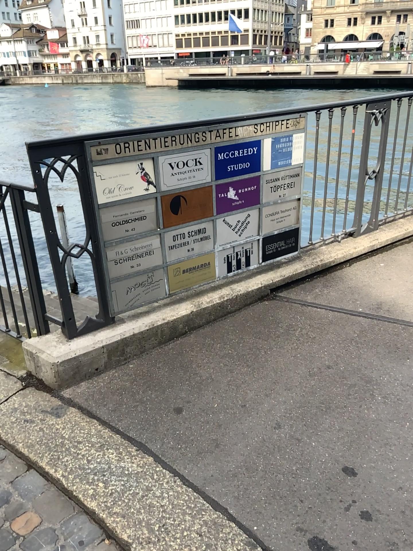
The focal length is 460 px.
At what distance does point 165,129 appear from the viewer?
233 centimetres

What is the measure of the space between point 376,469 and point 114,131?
1.85 meters

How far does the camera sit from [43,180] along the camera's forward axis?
207 cm

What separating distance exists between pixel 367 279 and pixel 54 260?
6.82 feet

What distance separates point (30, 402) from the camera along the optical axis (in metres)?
2.30

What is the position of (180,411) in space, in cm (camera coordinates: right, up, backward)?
(-12, -66, -214)

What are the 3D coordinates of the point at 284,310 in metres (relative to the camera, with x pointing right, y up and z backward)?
(0.49, -0.25, -2.88)

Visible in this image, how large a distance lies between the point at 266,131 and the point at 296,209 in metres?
0.59

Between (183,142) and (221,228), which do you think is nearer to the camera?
(183,142)

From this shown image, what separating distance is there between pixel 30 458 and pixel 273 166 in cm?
201

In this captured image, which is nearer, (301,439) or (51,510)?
(51,510)

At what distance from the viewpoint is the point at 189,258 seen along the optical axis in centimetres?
265

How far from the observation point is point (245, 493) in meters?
1.71

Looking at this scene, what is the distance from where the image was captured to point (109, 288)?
237cm

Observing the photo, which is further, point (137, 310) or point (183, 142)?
point (137, 310)

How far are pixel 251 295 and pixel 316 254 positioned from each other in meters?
0.65

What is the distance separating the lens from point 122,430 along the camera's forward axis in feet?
6.74

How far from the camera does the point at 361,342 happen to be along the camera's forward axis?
8.22 ft

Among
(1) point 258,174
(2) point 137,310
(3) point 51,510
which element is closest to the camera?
(3) point 51,510

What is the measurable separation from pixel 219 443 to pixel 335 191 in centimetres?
202

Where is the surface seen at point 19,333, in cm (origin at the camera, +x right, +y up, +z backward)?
(-110, -38, -271)

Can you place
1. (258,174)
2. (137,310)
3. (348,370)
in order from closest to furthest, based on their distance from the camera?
(348,370)
(137,310)
(258,174)

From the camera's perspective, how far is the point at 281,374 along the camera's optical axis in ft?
7.62
